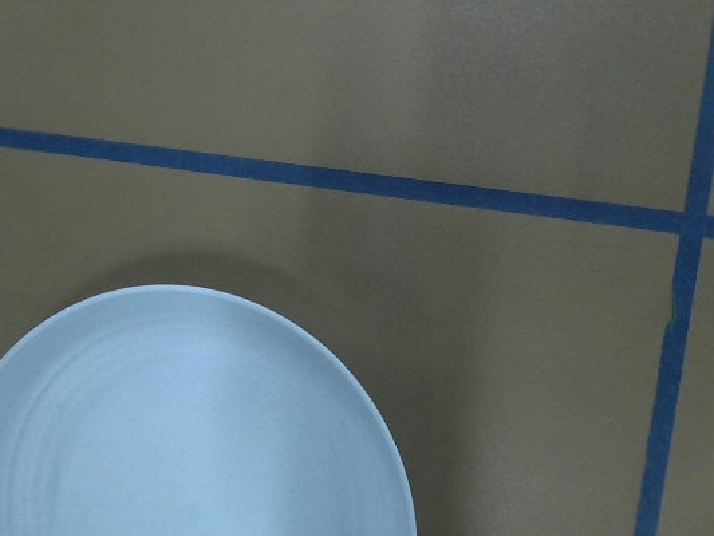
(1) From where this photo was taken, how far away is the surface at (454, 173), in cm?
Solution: about 29.0 cm
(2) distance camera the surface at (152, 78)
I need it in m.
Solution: about 0.314 m
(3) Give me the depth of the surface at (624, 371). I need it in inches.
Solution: about 11.0 in
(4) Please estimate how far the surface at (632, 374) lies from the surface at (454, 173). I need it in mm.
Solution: about 123 mm
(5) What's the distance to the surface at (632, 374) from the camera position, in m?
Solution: about 0.278 m
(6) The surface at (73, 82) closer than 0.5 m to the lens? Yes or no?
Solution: yes
